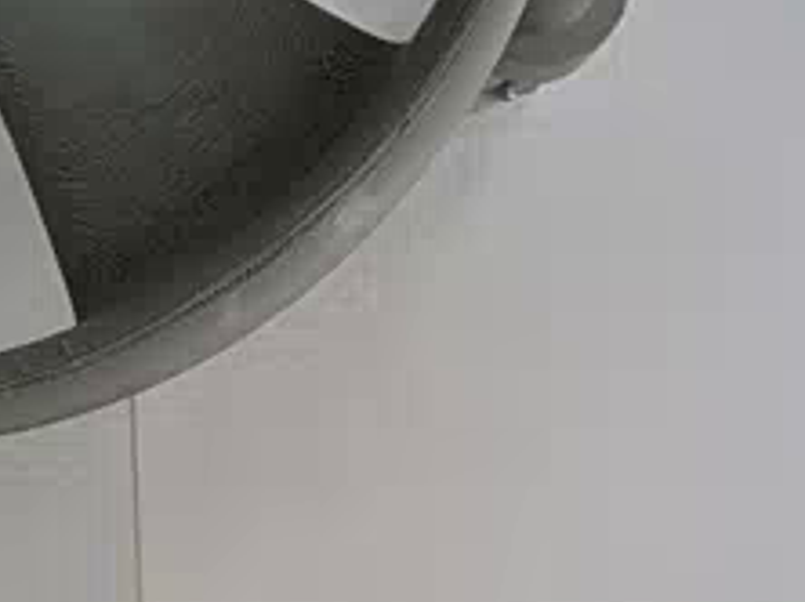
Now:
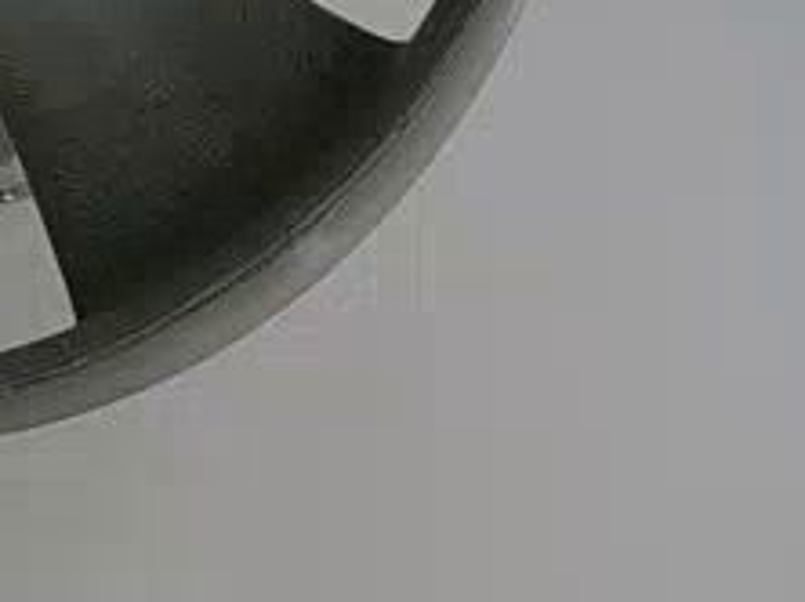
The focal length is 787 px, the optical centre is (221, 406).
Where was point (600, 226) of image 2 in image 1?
out of view
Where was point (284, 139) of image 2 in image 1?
moved
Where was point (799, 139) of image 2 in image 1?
out of view
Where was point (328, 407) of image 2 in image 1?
out of view
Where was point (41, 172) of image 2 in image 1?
on the gripper
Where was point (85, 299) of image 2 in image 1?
on the gripper
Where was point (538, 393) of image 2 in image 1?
out of view
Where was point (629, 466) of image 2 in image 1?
out of view
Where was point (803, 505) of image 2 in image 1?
out of view
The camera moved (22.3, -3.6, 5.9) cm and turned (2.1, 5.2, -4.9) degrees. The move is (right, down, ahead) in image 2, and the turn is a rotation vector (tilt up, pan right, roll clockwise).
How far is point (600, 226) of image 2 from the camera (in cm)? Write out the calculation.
In image 1: out of view, so can't triangulate
Estimated depth ≈ 37.4 cm
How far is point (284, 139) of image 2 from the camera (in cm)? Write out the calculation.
In image 1: it moved, so can't triangulate
Estimated depth ≈ 15.5 cm
